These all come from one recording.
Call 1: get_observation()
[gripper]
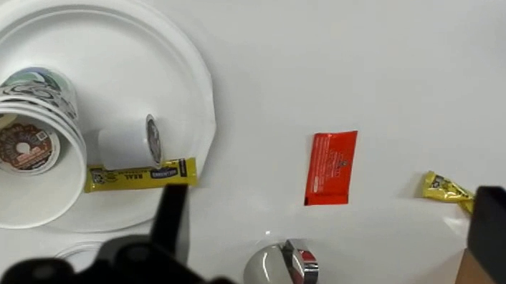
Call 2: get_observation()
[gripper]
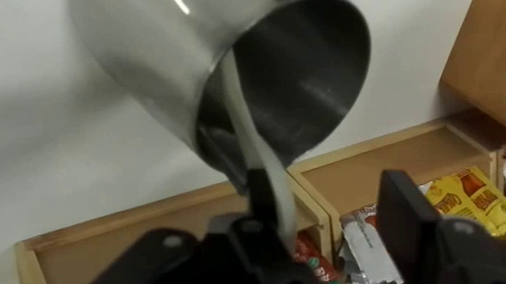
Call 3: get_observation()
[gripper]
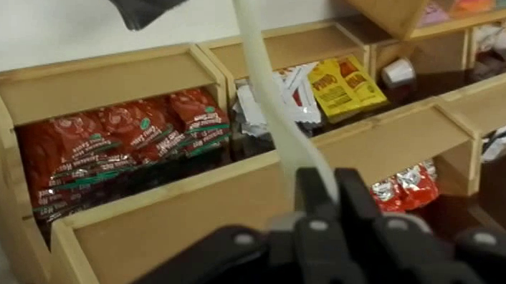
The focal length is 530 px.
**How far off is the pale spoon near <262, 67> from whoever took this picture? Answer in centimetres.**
It's roughly 18.8 cm from the lens.

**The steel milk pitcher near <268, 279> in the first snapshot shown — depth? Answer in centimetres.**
It's roughly 52.6 cm from the lens.

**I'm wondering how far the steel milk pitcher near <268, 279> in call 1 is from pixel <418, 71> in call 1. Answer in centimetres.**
About 25.5 cm, straight-line.

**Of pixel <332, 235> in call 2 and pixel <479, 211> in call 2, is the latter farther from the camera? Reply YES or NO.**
YES.

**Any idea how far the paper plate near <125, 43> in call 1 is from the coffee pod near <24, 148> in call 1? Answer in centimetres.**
I'd say 12.7 cm.

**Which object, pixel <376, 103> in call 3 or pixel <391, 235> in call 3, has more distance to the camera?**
Pixel <376, 103> in call 3 is deeper.

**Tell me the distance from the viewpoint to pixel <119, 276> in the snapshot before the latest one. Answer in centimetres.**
The depth is 10.5 cm.

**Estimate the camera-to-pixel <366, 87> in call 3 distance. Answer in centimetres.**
It's 48.0 cm away.

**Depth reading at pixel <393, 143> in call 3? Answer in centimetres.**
About 39.7 cm.

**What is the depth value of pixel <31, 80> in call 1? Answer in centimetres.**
That's 40.2 cm.

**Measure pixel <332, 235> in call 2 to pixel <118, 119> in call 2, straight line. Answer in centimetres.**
Close to 14.5 cm.

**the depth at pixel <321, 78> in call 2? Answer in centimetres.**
Around 17.2 cm.

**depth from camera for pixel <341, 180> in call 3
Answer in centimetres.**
Its depth is about 15.9 cm.

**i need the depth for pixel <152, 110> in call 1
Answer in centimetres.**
Somewhere near 48.4 cm.

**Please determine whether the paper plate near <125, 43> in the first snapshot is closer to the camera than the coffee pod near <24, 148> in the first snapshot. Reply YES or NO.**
NO.

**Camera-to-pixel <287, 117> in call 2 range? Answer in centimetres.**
Around 17.4 cm.

